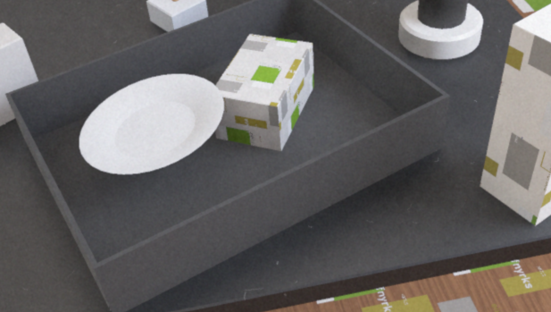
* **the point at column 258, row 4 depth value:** 88.0 centimeters
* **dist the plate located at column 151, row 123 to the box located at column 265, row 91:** 13.3 centimeters
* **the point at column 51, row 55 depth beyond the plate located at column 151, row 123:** 20.5 centimeters
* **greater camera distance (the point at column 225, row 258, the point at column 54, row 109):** the point at column 54, row 109
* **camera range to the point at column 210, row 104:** 73.1 centimeters
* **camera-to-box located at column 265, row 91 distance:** 74.1 centimeters
